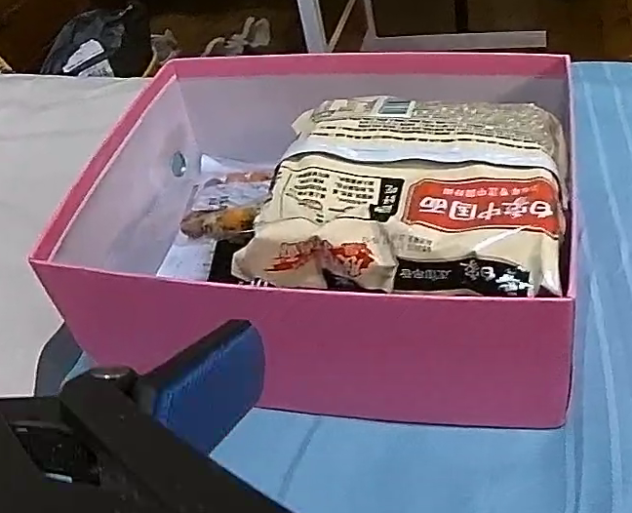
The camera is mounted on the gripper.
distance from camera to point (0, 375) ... 48.4cm
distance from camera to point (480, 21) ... 151.0cm
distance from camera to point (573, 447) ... 35.4cm
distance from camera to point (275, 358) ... 37.3cm
